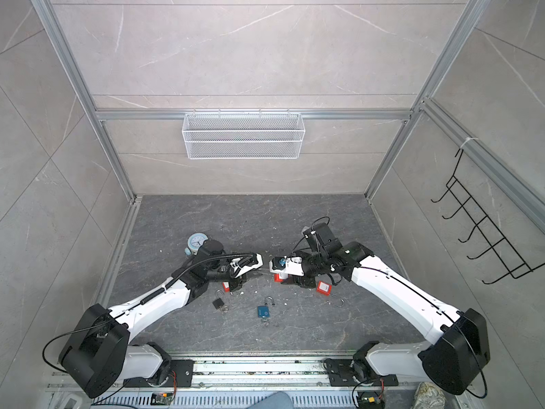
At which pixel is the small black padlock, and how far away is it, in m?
(218, 303), 0.893 m
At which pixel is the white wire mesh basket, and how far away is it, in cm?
(219, 135), 91.9 cm
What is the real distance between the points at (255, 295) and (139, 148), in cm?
77.1
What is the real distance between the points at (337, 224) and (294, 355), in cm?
59.3
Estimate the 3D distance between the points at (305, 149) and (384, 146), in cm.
33.6
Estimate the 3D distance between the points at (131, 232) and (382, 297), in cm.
97.5
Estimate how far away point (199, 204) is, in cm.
120.7
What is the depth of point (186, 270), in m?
0.644
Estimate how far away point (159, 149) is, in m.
1.073
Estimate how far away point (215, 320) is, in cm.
85.7
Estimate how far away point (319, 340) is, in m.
0.817
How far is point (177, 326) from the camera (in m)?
0.843
